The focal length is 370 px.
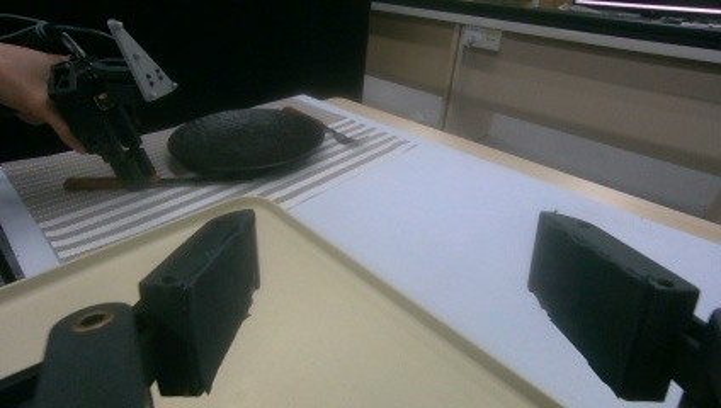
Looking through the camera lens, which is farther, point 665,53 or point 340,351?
point 665,53

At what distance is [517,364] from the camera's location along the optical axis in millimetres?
263

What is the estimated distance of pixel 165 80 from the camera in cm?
38.2

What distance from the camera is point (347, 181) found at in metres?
0.472

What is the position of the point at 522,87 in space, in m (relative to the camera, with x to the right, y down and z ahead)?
(0.538, -0.384, 1.216)

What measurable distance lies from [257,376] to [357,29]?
106.7 centimetres

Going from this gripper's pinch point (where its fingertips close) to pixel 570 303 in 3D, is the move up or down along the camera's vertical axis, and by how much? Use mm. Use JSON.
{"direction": "down", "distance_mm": 18}

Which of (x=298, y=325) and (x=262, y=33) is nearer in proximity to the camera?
(x=298, y=325)

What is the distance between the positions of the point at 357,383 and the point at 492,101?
1252mm

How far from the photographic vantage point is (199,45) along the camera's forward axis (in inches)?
29.16

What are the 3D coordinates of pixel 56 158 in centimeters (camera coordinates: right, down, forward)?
(-39.7, -5.9, 48.1)

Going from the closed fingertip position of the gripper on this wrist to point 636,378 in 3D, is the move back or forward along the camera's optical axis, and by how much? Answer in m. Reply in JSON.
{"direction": "back", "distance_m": 0.039}

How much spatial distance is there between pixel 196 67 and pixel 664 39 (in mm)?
1129

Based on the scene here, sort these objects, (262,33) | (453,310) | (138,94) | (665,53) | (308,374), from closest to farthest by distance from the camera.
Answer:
(308,374), (453,310), (138,94), (262,33), (665,53)

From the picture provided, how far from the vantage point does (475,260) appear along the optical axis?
0.356 m

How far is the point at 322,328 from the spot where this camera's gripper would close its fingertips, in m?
0.187

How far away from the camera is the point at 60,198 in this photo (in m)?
0.409

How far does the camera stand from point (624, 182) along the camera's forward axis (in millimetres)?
1153

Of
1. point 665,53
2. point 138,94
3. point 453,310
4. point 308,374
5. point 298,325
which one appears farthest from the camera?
point 665,53

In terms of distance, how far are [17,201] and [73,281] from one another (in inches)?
7.28

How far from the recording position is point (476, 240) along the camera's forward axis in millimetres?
383

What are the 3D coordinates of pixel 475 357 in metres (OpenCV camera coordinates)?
(0.081, 0.108, 0.257)

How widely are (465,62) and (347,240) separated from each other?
114.2cm

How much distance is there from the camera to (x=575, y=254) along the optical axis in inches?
3.48

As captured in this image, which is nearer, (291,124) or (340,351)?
(340,351)

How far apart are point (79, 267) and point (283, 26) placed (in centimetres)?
75.0

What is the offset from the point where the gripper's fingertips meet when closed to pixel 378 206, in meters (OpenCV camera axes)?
(0.012, -0.003, 0.314)
